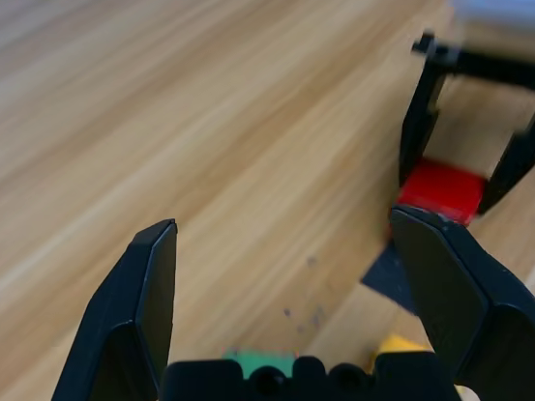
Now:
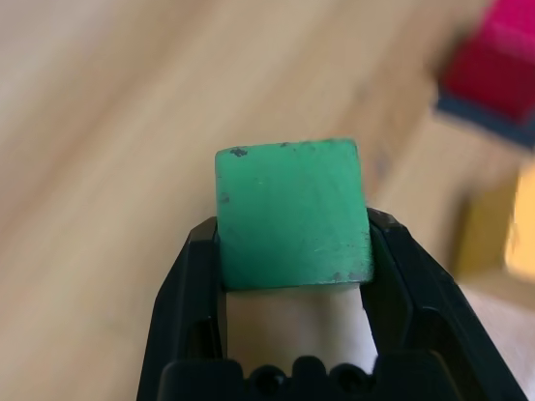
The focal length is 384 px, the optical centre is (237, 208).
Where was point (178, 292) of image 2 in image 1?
on the gripper
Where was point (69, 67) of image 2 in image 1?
[121, 209]
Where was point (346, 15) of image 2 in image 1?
[314, 194]
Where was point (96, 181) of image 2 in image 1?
hidden
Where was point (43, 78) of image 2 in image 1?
[102, 215]
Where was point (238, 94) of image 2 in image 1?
[228, 242]
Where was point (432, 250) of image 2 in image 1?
hidden
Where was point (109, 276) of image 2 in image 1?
hidden
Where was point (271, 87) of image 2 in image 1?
[252, 239]
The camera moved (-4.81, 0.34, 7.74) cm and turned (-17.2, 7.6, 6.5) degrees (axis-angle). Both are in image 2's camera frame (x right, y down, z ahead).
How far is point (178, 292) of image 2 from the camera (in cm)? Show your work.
In image 1: it moves with the camera, so can't triangulate
Estimated depth ≈ 8.9 cm
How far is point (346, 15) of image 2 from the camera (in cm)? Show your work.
In image 1: (314, 194)
Lens distortion: small
Without the rotation = (314, 194) rotated by (17.2, -7.6, -6.5) degrees = (256, 69)
Shift in x = 256 - 346 = -90 px
Pixels from centre = 256 - 237 = 19 px
Depth = (focal length × move right - pixels from centre × move ahead) / shift = (384 × (-4.81) - 19 × 7.74) / (-90) = (-1847.04 - 147.06) / (-90) = -1994.1 / (-90) = 22.2 cm
